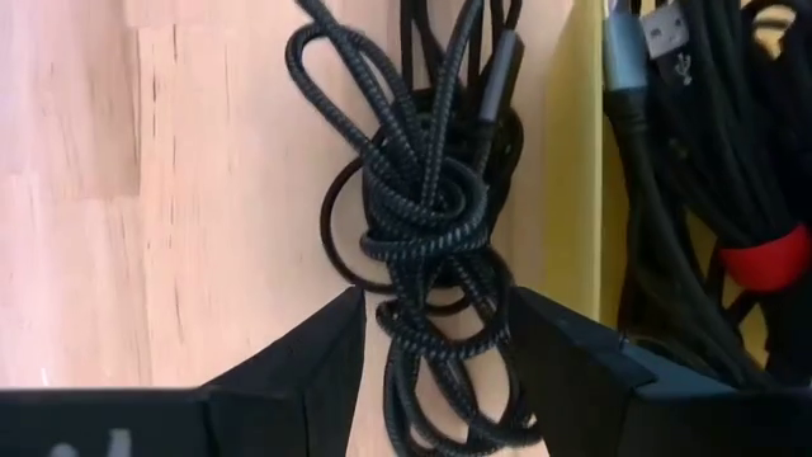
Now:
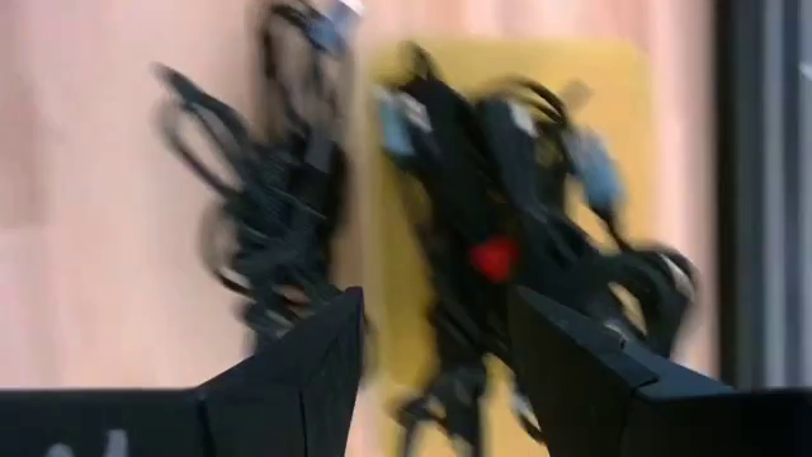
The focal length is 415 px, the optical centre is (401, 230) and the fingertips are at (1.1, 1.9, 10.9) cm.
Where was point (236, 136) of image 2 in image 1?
[382, 72]
